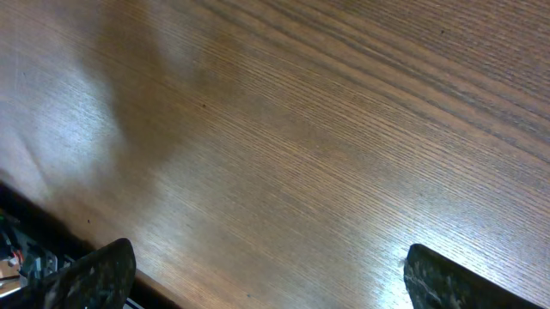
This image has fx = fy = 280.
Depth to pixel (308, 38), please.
19.5 cm
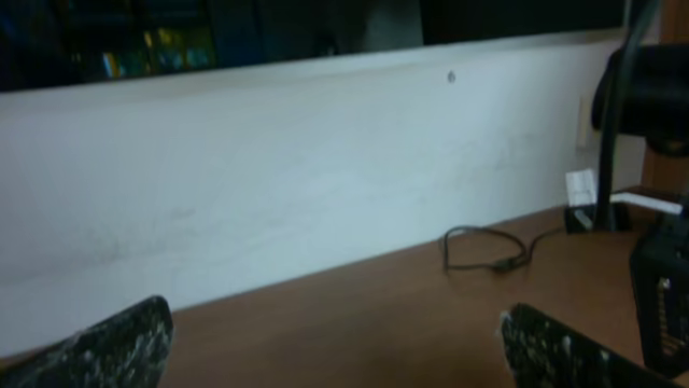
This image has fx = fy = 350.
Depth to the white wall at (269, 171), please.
61.0 cm
